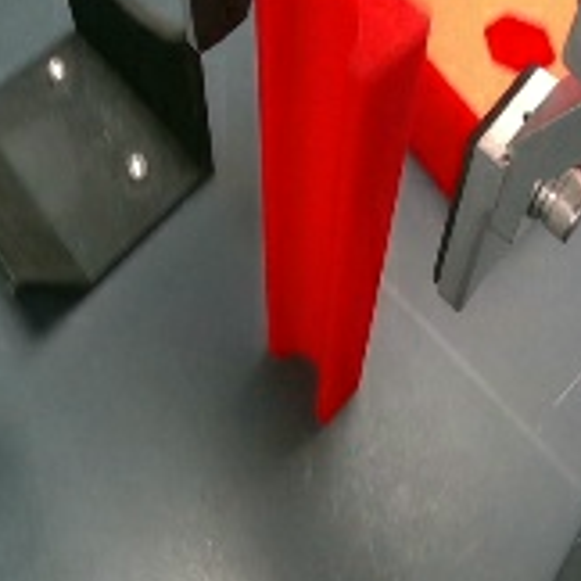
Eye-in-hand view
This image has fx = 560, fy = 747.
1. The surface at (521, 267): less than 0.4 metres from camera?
yep
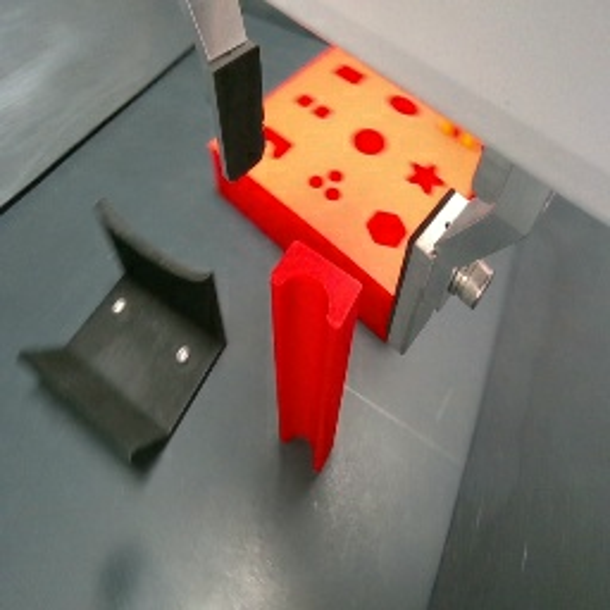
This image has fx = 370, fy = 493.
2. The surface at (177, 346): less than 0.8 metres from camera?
yep
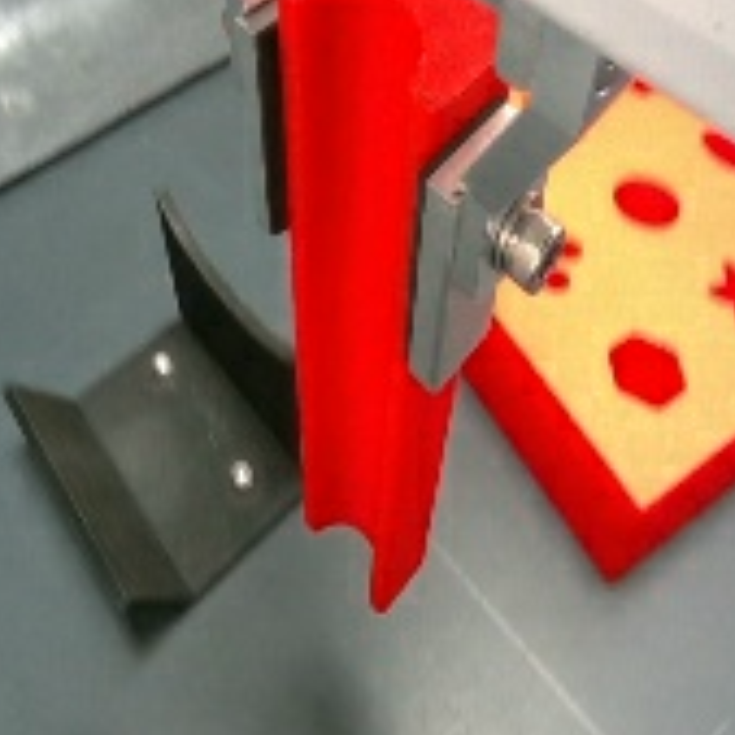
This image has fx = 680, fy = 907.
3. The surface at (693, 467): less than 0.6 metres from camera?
yep
